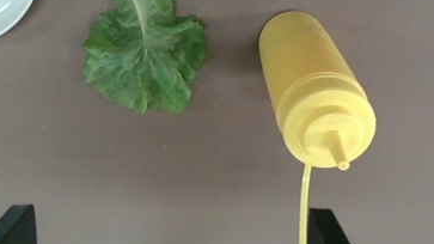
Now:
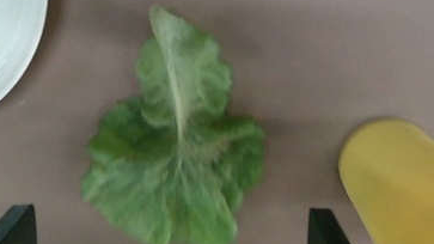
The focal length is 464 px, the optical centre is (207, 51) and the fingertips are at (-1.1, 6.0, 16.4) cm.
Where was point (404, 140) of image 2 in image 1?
[294, 23]
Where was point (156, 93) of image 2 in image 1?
[125, 5]
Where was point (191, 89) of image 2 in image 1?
[147, 0]
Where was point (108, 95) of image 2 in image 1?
[94, 9]
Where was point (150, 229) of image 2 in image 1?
[132, 99]
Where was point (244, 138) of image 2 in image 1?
[187, 31]
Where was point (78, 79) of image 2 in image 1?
[71, 0]
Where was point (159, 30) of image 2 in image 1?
out of view
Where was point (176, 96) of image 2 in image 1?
[136, 5]
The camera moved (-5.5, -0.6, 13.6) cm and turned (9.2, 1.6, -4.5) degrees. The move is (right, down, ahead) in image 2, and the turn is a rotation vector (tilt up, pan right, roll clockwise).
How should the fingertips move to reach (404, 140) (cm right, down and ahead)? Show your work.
Same point in image 1: (294, 23)
Lens distortion: small
With the camera's turn undone = (294, 23) rotated by (-9.2, -1.6, 4.5) degrees = (280, 104)
Parallax in x = 280 - 404 = -124 px
Pixels from centre = 280 - 207 = 73 px
Depth = (focal length * move right - pixels from centre * move ahead) / parallax = (464 * (-5.5) - 73 * 13.6) / (-124) = (-2552 - 992.8) / (-124) = -3544.8 / (-124) = 28.6 cm
Right of the camera = (x - centre x) * depth / focal length = (404 - 207) * 28.6 / 464 = 12.1 cm
Down from the camera = (y - centre y) * depth / focal length = (140 - 51) * 28.6 / 464 = 5.5 cm
From the fingertips = (right, down, depth) - fingertips = (12.1, 5.5, 28.6) - (-1.1, 6.0, 16.4) = (13.2, -0.5, 12.2) cm
If I closed now, would that point be between the fingertips? no
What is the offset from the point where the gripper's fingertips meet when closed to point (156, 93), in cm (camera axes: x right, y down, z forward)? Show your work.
Same point in image 1: (125, 5)
Lens distortion: small
With the camera's turn undone = (125, 5) rotated by (-9.2, -1.6, 4.5) degrees = (113, 73)
Parallax in x = 113 - 156 = -43 px
Pixels from centre = 113 - 207 = -94 px
Depth = (focal length * move right - pixels from centre * move ahead) / parallax = (464 * (-5.5) - (-94) * 13.6) / (-43) = (-2552 - (-1278.4)) / (-43) = -1273.6 / (-43) = 29.6 cm
Right of the camera = (x - centre x) * depth / focal length = (156 - 207) * 29.6 / 464 = -3.3 cm
Down from the camera = (y - centre y) * depth / focal length = (93 - 51) * 29.6 / 464 = 2.7 cm
From the fingertips = (right, down, depth) - fingertips = (-3.3, 2.7, 29.6) - (-1.1, 6.0, 16.4) = (-2.2, -3.3, 13.2) cm
If I closed now, would that point be between the fingertips? no
